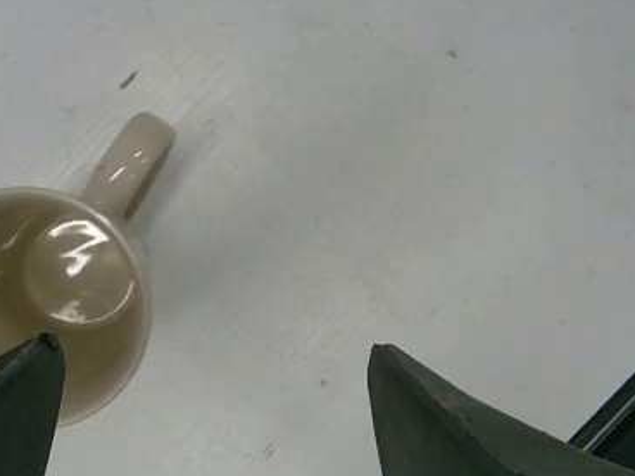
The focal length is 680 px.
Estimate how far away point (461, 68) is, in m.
0.387
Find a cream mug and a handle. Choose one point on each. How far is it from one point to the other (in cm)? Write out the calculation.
Cream mug: at (40, 280), depth ≈ 38.3 cm
Handle: at (132, 159), depth ≈ 26.6 cm
Offset in the image plane ≈ 8.4 cm
Depth offset = 38.3 - 26.6 = 11.7 cm
Total distance = sqrt(offset in the image plane^2 + depth offset^2) = sqrt(8.4^2 + 11.7^2) = 14.4 cm
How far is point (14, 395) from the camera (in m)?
0.122
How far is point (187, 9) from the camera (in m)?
0.374
